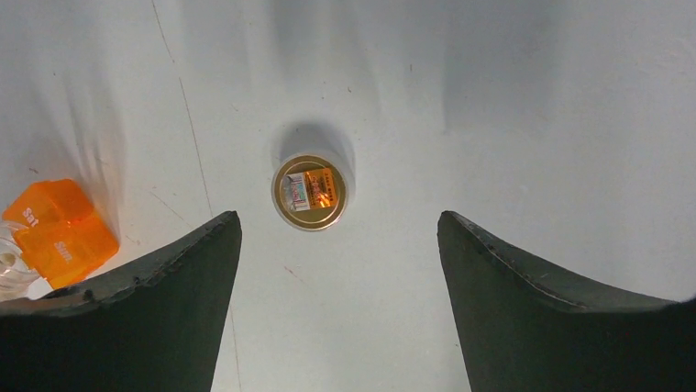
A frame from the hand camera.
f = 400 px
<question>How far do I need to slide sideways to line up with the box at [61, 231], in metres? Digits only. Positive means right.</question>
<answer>-0.15</answer>
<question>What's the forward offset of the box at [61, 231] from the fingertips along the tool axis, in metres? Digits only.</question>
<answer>0.03</answer>
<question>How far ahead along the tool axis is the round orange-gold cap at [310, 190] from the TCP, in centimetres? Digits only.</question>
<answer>3</answer>
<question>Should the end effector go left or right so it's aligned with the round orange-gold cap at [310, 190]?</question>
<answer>left</answer>
